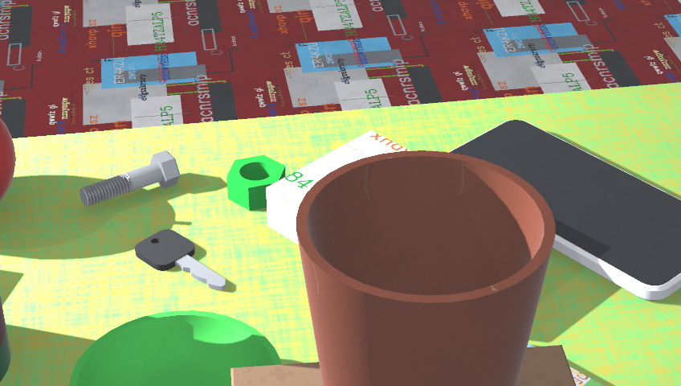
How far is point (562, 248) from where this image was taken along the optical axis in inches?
24.71

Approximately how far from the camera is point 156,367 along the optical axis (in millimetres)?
561

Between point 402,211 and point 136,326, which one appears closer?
point 402,211

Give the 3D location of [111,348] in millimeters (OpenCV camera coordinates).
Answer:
(-94, 63, 555)

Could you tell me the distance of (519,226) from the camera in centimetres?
38.6

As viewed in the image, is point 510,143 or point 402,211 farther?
point 510,143

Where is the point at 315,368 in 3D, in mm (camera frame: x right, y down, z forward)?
(-8, 59, 455)

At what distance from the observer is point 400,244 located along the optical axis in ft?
1.34

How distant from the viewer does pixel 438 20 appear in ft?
9.12

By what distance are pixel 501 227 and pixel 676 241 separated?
0.26 meters

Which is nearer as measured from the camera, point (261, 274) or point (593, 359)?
point (593, 359)

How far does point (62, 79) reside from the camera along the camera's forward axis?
8.490ft

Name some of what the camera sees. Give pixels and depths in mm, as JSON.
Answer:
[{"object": "bolt", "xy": [134, 179], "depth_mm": 664}, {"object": "phone", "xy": [593, 207], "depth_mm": 647}]

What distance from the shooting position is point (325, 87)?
8.395 ft

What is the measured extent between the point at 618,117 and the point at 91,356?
0.33m

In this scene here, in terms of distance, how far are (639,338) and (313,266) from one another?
26.7cm

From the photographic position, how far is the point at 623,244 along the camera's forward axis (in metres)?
0.62

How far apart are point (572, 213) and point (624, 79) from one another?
1995mm
